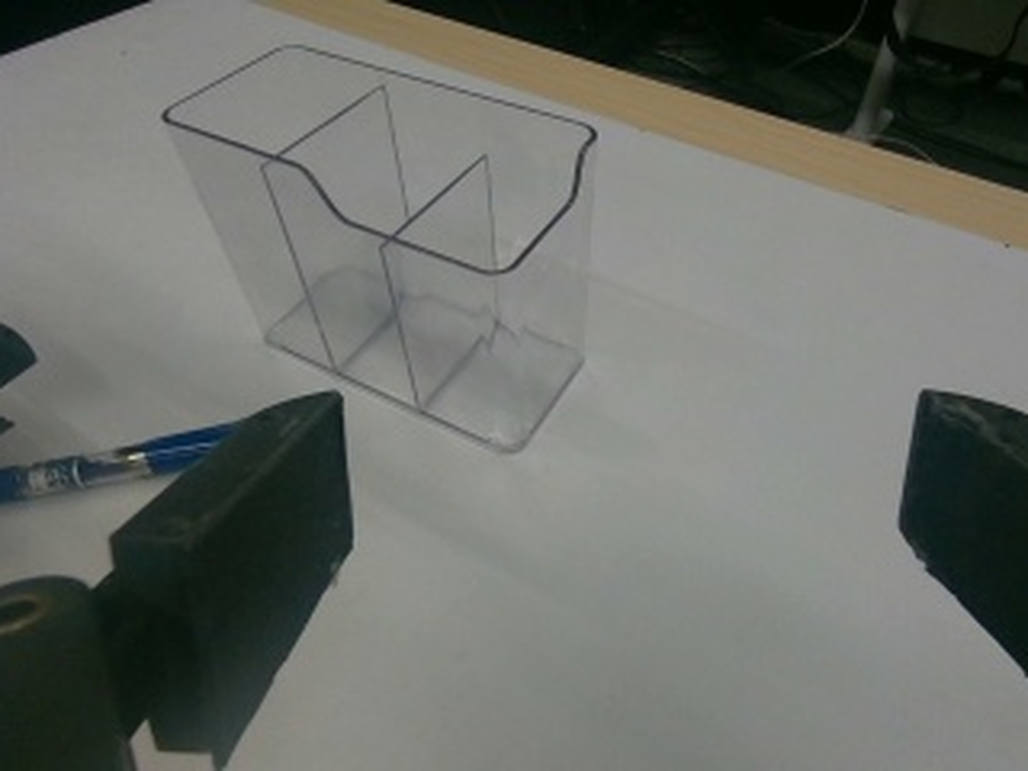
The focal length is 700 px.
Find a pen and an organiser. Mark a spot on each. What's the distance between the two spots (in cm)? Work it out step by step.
Pen: at (162, 457), depth ~ 24.5 cm
Organiser: at (393, 187), depth ~ 26.4 cm
Gap in the image plane ~ 12.7 cm
Depth gap = 26.4 - 24.5 = 1.9 cm
Total distance = sqrt(gap in the image plane**2 + depth gap**2) = sqrt(12.7**2 + 1.9**2) = 12.8 cm
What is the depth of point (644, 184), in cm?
37.1
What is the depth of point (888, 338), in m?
0.296
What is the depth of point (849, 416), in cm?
26.9
